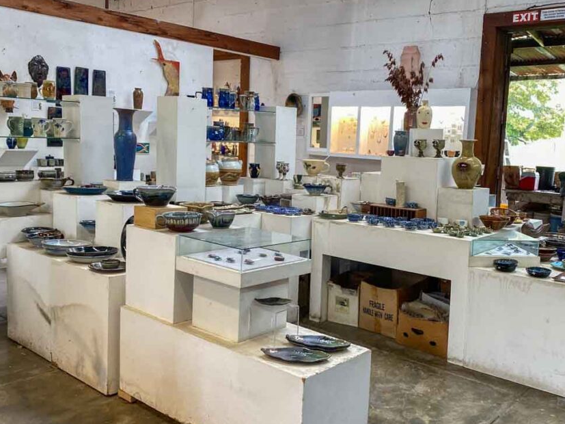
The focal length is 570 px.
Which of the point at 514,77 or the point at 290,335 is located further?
the point at 514,77

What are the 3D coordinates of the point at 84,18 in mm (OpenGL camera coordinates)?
(-2205, 2151, -6420)

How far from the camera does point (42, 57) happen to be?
6331 millimetres

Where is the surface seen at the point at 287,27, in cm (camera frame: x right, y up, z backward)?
(7, 265, -816)

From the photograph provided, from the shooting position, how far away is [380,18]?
7121mm

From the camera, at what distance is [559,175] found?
25.8 feet

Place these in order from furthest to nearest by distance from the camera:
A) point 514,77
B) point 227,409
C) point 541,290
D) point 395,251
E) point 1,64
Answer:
point 514,77 → point 1,64 → point 395,251 → point 541,290 → point 227,409

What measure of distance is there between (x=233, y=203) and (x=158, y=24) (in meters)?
3.25

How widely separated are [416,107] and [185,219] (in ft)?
10.2

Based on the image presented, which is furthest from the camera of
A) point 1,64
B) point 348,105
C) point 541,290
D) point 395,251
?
point 348,105

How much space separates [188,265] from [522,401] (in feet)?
6.41

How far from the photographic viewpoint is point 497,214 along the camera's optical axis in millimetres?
4176

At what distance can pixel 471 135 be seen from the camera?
6.45 metres

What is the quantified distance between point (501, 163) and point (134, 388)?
5043 mm

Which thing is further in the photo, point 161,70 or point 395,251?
point 161,70

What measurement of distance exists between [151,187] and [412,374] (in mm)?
1873

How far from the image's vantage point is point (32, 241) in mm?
3787

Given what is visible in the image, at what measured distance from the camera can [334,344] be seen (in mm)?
2479

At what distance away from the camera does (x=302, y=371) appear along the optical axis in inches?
88.9

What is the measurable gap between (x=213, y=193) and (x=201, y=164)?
477mm

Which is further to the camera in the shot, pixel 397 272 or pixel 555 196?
pixel 555 196

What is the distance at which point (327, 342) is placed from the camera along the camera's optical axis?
2.51m

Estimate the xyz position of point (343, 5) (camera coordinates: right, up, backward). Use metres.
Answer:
(0.80, 2.73, -7.48)
